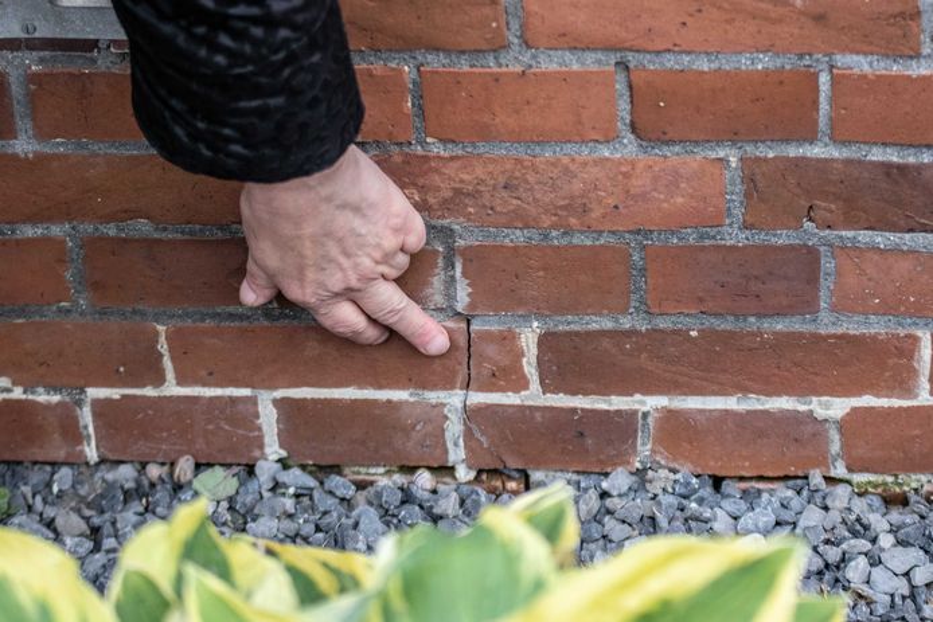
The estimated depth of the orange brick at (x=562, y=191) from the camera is 973 mm.
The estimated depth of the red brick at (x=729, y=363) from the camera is 1016 mm.
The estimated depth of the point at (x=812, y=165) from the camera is 955 mm.
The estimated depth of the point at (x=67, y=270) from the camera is 1030 mm.
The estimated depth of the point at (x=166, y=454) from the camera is 1087 mm.
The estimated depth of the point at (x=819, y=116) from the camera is 943 mm.
